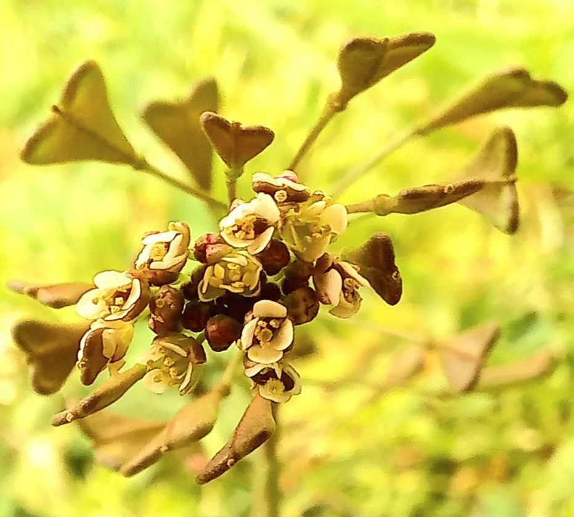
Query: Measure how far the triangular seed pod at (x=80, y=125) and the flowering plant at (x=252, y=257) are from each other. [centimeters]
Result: 1.5
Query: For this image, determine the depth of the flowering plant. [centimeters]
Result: 5.5
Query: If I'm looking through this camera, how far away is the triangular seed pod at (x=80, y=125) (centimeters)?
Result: 6.4
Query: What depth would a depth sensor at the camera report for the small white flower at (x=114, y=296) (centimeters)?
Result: 5.7
